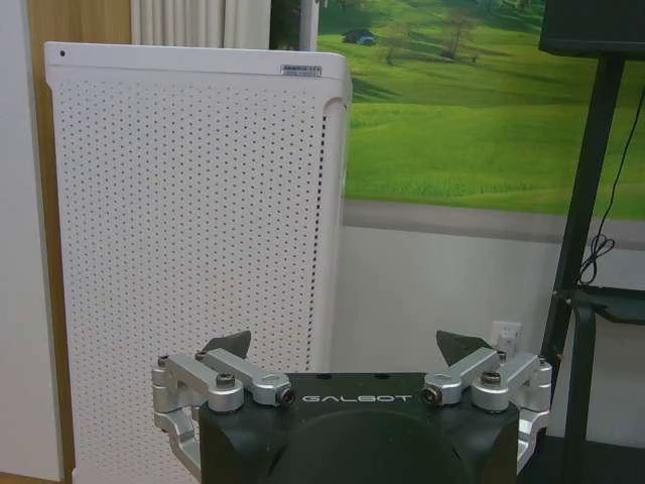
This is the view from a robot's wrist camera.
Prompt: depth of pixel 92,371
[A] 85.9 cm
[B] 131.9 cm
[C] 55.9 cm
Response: [A]

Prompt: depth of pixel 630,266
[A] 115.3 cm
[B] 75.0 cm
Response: [A]

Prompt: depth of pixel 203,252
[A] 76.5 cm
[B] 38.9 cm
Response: [A]

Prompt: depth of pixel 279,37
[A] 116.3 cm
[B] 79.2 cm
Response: [A]

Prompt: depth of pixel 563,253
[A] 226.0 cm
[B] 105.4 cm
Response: [B]

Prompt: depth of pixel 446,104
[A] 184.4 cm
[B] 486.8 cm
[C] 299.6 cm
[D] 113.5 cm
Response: [D]

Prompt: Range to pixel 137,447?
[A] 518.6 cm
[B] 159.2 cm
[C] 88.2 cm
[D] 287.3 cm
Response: [C]

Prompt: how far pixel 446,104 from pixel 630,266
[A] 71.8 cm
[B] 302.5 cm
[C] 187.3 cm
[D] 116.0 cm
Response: [A]

